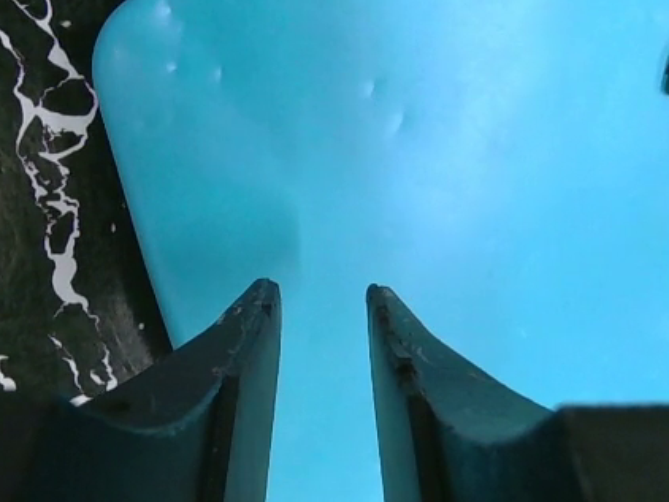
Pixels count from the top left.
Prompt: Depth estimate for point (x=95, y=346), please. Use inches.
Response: 9.0

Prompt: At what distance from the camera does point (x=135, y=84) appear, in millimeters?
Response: 153

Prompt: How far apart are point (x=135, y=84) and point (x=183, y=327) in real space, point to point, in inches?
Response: 2.7

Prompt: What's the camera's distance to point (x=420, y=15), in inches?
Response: 6.4

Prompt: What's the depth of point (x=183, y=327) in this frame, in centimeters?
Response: 17.5

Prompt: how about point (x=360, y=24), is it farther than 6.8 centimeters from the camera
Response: yep

